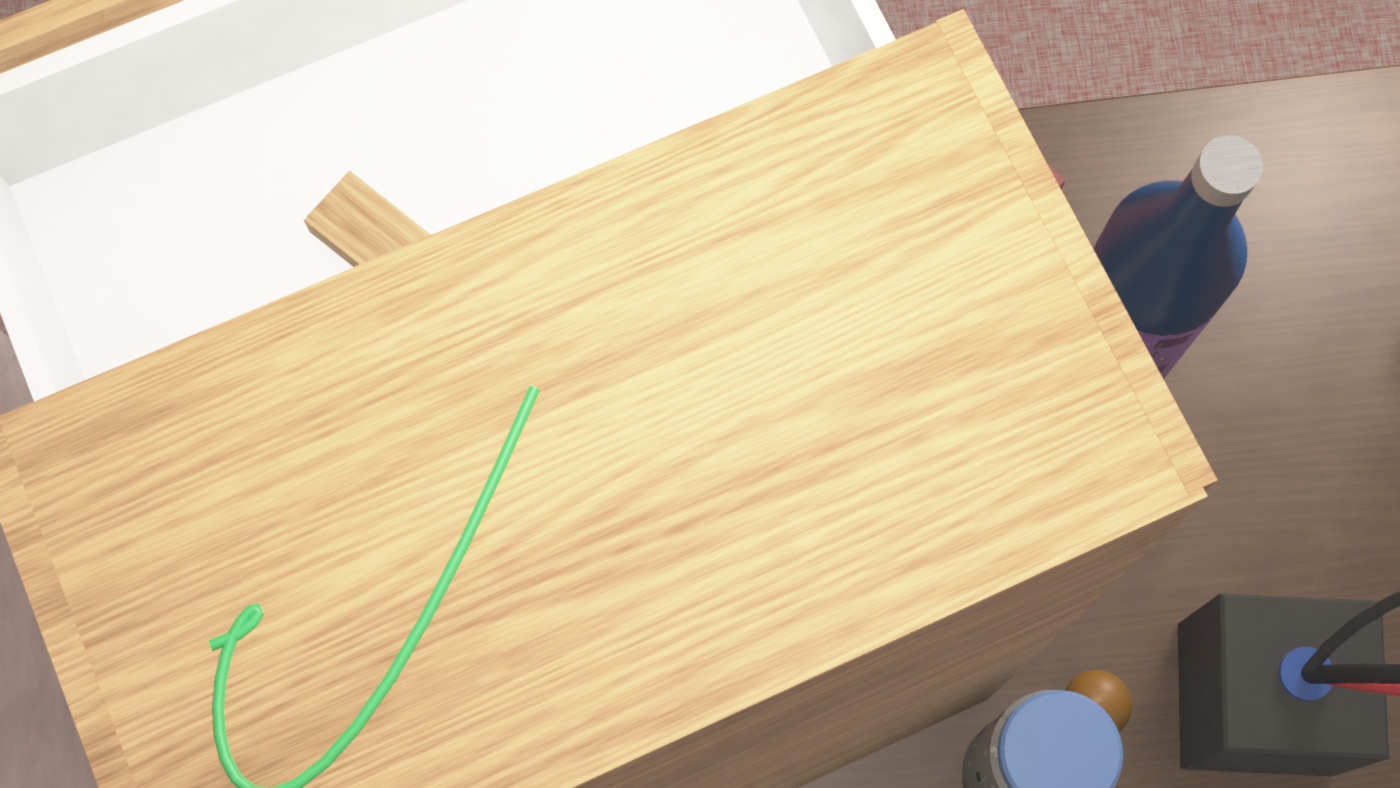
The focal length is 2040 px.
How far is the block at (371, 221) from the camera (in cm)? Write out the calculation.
True size ≈ 2.9 cm
Opposite edges: (342, 258), (387, 201)
Size in the image = sqrt((387 - 342)^2 + (258 - 201)^2) = 73 px
Distance = focal length * true size / size in the image = 2040 * 2.9 / 73 = 81.0 cm
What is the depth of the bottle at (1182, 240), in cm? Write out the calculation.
True size ≈ 7.4 cm
Opposite edges: (1126, 196), (1237, 284)
Size in the image = sqrt((1237 - 1126)^2 + (284 - 196)^2) = 142 px
Distance = focal length * true size / size in the image = 2040 * 7.4 / 142 = 106.3 cm
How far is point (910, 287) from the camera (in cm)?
71.2
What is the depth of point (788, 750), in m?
0.908
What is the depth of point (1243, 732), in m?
1.093
